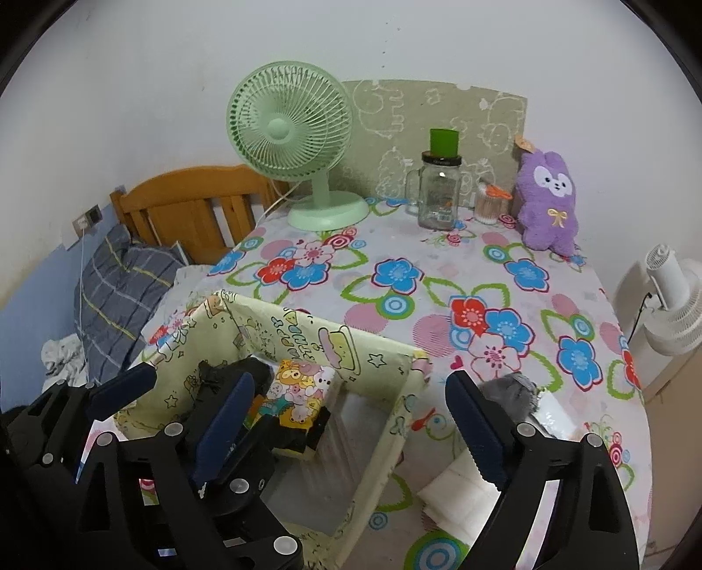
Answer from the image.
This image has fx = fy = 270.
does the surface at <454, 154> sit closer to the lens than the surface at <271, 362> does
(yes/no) no
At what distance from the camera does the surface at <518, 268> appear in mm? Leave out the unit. 379
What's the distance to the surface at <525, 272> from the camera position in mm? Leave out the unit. 371
